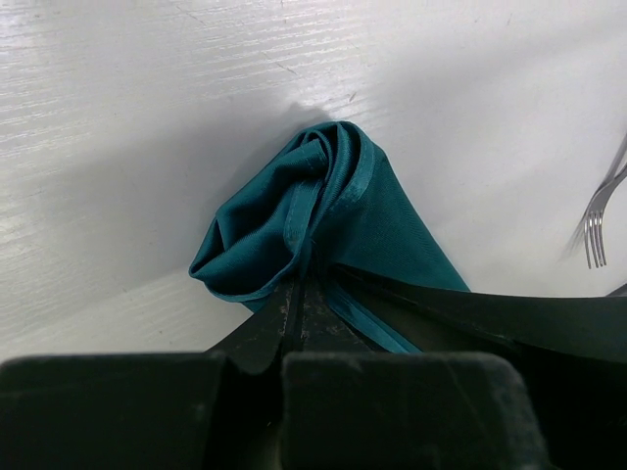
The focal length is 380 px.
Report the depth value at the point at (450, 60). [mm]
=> 169 millimetres
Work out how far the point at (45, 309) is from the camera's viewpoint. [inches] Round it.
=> 5 inches
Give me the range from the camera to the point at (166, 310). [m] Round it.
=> 0.16 metres
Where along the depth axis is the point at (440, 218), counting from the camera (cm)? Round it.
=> 22 centimetres
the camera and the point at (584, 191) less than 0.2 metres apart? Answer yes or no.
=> No
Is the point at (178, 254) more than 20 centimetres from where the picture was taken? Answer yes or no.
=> No
